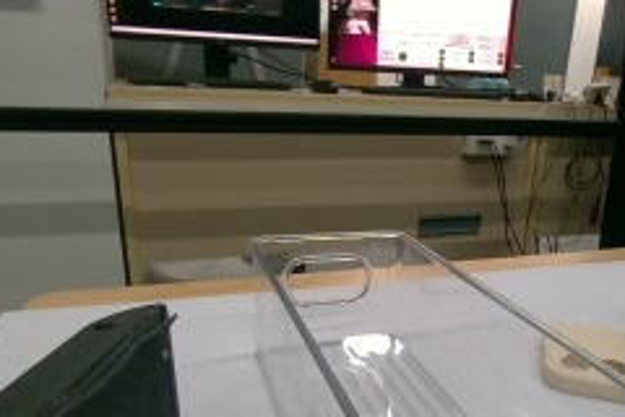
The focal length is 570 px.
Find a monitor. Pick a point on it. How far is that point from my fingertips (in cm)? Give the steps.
Where the fingertips would meet: pixel (422, 328), depth ≈ 11.4 cm
Monitor: pixel (415, 27), depth ≈ 180.2 cm
Ahead = object depth − fingertip depth = 180.2 − 11.4 = 168.8 cm
Right of the fingertips ≈ 12.2 cm
Down from the fingertips ≈ -85.2 cm
Distance = √(ahead² + right² + down²) = √(168.8² + 12.2² + (-85.2)²) = 189.5 cm
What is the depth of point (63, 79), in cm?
120.4
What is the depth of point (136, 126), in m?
1.03
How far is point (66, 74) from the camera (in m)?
1.20
